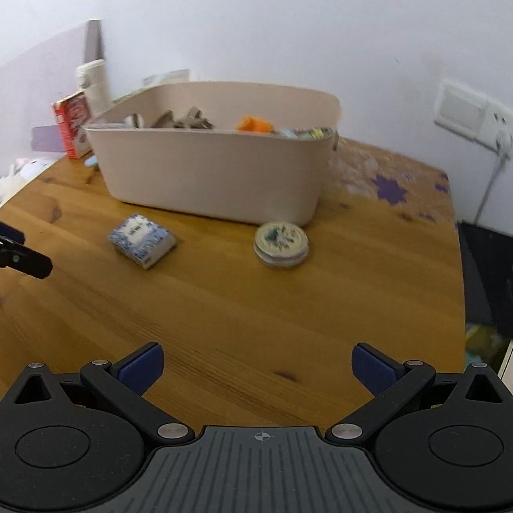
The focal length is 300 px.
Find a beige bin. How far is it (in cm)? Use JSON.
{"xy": [208, 178], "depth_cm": 28.0}
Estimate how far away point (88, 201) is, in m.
0.353
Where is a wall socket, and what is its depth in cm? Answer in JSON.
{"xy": [477, 115], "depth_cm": 35.6}
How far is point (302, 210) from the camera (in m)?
0.296
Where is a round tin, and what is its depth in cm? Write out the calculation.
Pixel: (281, 244)
Endpoints: (253, 244), (309, 244)
Span in pixels = 309 − 253 = 56 px
True span ≈ 5.2 cm
Depth = focal length × true span ÷ span in pixels = 300 × 5.2 ÷ 56 = 27.9 cm
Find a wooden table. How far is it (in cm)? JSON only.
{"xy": [303, 308], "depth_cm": 25.1}
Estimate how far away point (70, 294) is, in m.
0.248
